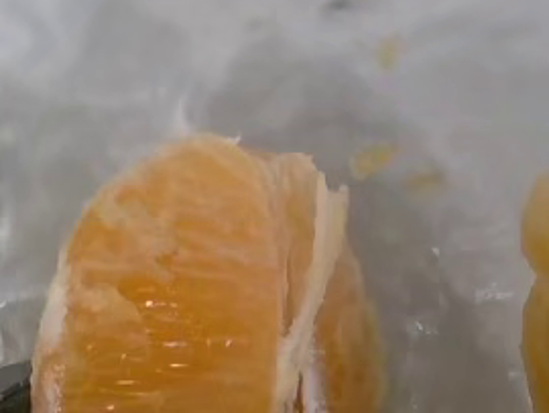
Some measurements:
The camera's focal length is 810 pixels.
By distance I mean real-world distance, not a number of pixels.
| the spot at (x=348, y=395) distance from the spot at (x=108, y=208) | 3.4 centimeters |
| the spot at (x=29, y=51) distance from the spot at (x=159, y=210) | 5.8 centimeters |
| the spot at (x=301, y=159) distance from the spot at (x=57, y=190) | 4.4 centimeters |
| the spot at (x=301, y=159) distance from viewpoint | 9.8 centimeters |
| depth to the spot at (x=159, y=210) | 8.6 centimeters |
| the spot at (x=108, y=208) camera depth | 8.6 centimeters |
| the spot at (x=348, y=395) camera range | 9.1 centimeters |
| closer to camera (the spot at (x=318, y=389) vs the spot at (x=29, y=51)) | the spot at (x=318, y=389) |
